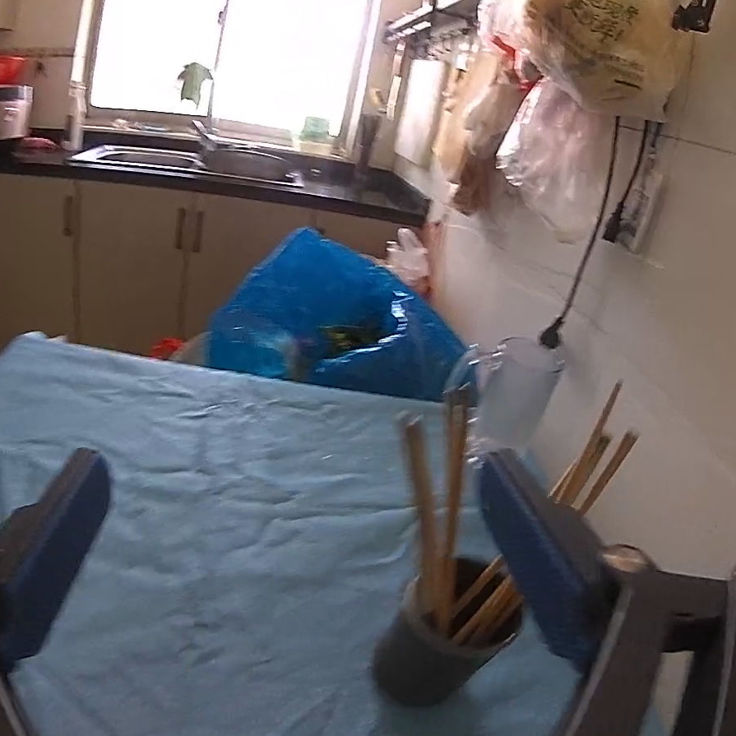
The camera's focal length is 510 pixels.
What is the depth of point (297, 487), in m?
0.488
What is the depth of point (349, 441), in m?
0.575
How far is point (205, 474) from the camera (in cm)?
48.0
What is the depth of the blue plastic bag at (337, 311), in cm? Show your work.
True span ≈ 39.7 cm
Endpoints: (233, 294), (453, 330)
Span in the image = √((453 − 233)² + (330 − 294)²) = 223 px
Depth = focal length × true span ÷ span in the image = 510 × 39.7 ÷ 223 = 90.8 cm
